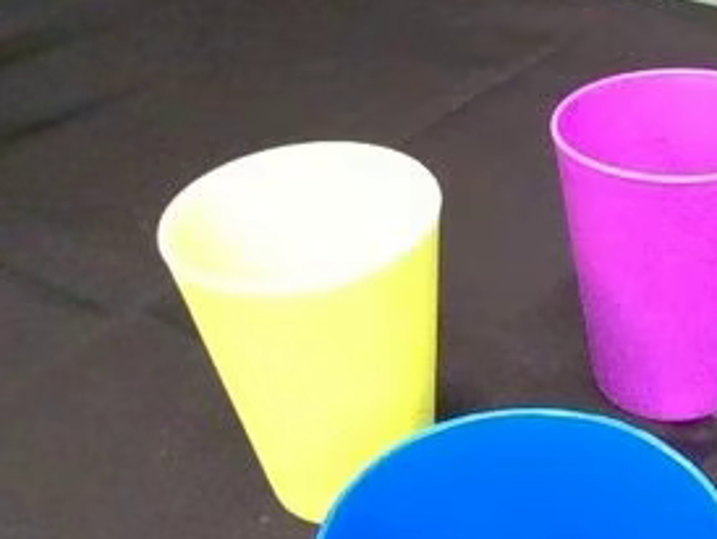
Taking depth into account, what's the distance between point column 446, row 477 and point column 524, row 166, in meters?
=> 0.248 m.
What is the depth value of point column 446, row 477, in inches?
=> 7.0 in.
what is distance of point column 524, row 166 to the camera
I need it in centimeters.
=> 40.9 cm.
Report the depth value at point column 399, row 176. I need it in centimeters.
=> 25.0 cm.
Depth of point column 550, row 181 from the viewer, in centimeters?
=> 39.7 cm.
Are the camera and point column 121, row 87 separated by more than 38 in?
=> No.
